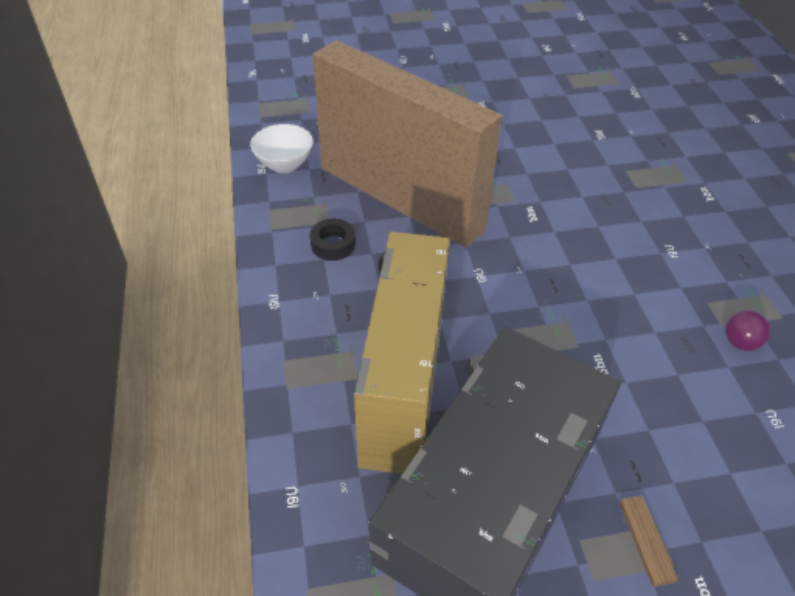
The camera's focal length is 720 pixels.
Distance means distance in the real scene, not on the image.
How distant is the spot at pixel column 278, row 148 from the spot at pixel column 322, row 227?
18 cm
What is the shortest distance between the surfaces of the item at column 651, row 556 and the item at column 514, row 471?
4 cm
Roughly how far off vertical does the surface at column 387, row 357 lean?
90°
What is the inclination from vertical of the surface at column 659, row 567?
89°
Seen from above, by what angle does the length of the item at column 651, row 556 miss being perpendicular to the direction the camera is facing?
80°
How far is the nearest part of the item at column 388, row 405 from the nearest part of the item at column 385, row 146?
12 cm
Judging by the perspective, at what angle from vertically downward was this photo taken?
41°
